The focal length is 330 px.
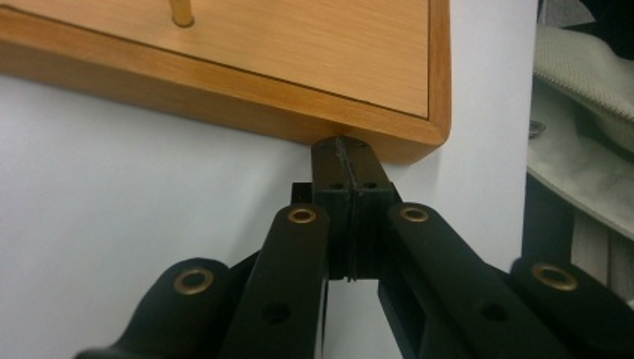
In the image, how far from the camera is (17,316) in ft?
0.26

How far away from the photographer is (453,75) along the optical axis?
0.14 metres

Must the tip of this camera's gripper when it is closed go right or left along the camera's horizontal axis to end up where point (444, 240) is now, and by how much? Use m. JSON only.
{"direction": "right", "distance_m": 0.019}

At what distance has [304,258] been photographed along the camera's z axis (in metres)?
0.06

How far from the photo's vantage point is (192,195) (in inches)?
3.87

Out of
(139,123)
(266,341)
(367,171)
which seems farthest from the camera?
(139,123)

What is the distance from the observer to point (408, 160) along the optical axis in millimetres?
114

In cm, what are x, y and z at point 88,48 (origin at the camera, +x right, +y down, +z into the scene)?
(-6.0, -3.4, 8.4)

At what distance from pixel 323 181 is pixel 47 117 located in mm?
85

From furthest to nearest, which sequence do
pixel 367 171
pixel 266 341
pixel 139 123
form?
pixel 139 123 > pixel 367 171 > pixel 266 341

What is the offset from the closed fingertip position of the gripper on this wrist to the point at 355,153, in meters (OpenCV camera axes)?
(0.006, -0.003, -0.019)

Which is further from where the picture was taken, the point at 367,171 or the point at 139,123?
the point at 139,123

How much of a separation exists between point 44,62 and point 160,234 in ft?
0.18

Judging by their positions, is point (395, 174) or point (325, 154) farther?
point (395, 174)

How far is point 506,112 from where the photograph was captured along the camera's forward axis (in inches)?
5.67

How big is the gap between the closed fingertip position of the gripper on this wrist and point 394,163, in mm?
26

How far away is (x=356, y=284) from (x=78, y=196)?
0.09 meters

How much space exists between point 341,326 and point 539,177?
157 millimetres

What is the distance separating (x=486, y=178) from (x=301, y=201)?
87 millimetres

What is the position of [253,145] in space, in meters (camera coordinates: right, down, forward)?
(-0.021, -0.011, 0.108)

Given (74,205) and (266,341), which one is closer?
(266,341)

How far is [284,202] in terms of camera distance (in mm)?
105

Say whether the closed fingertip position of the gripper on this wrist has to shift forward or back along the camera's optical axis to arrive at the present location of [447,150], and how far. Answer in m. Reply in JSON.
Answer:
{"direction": "forward", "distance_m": 0.021}

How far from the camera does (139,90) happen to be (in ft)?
0.30

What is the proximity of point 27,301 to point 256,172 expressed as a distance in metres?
0.07

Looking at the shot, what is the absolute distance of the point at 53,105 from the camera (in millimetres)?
96

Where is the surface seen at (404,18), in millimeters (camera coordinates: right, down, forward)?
(31, -58, 116)
